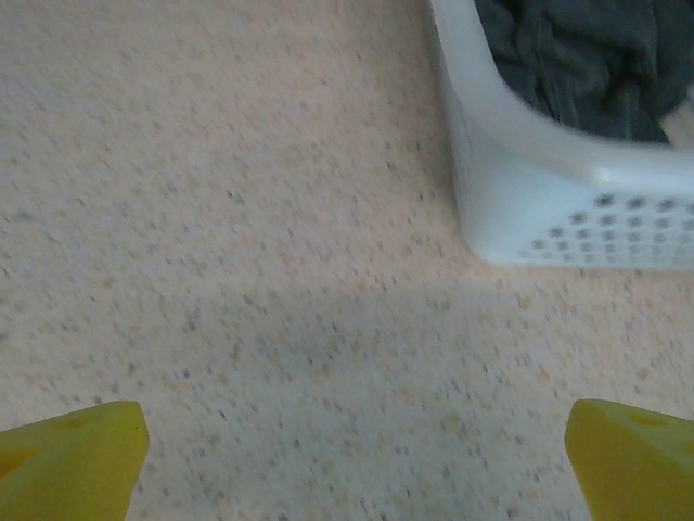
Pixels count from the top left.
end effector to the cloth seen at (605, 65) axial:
168 mm
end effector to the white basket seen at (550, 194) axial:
62 mm
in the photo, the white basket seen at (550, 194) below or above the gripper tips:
above
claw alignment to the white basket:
62 mm right; 33 mm up
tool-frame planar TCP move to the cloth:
128 mm right; 69 mm up
